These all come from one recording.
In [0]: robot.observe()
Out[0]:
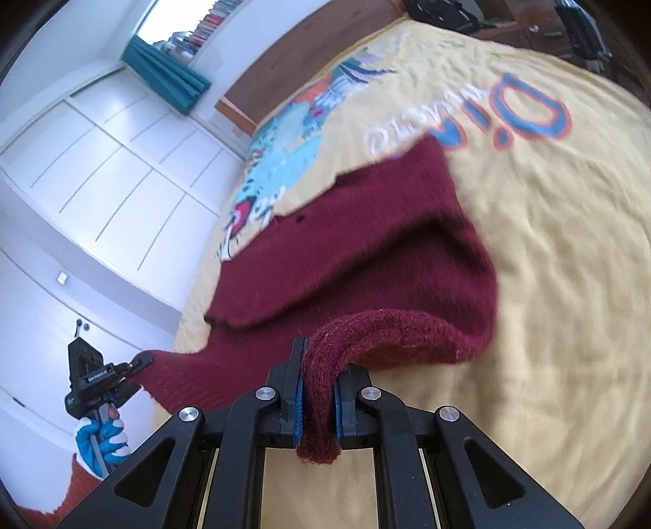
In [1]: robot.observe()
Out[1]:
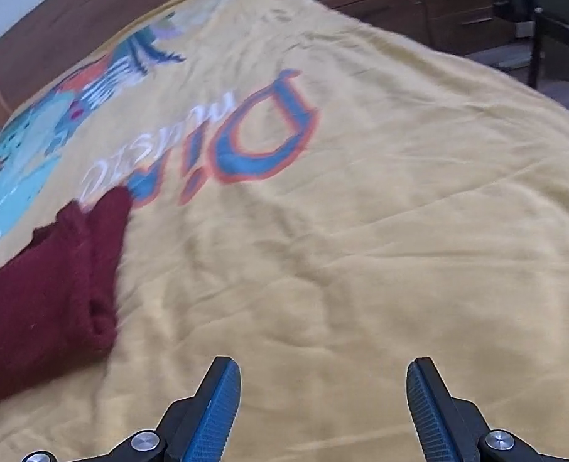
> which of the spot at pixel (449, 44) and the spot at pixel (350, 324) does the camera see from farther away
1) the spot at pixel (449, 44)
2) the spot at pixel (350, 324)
1) the spot at pixel (449, 44)
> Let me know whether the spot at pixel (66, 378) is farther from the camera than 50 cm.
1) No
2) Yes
1) No
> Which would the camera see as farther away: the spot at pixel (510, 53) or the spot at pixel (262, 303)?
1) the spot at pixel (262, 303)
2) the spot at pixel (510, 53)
2) the spot at pixel (510, 53)
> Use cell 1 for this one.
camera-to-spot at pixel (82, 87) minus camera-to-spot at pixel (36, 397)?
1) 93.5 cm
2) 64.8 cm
1) 93.5 cm
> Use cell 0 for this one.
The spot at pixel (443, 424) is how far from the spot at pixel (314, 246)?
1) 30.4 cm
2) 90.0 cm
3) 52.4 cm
1) 30.4 cm
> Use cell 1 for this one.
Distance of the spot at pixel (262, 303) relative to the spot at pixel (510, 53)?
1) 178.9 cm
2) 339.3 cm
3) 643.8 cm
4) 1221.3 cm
1) 178.9 cm
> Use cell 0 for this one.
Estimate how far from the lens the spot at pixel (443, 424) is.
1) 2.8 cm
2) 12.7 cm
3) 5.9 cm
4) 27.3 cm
3) 5.9 cm
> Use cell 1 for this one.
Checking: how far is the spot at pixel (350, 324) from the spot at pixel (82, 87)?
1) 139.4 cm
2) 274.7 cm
1) 139.4 cm
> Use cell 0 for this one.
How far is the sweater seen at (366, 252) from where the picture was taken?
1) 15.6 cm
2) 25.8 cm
2) 25.8 cm
